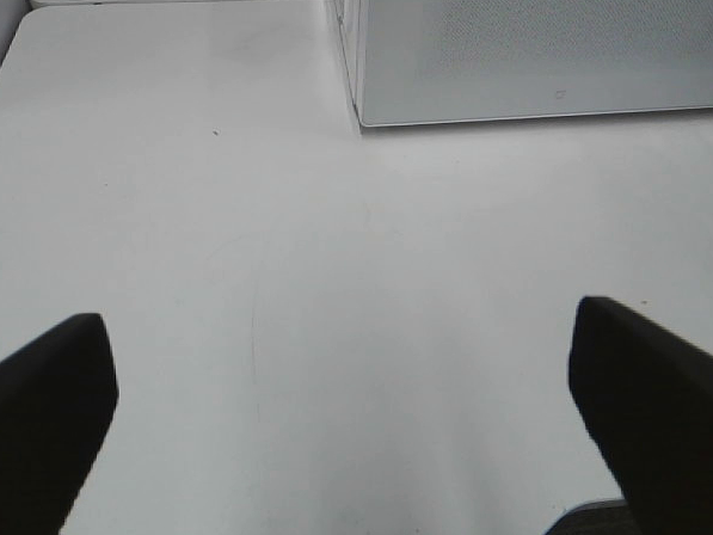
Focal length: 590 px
jaw tip to the white microwave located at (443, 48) distance	39.7 cm
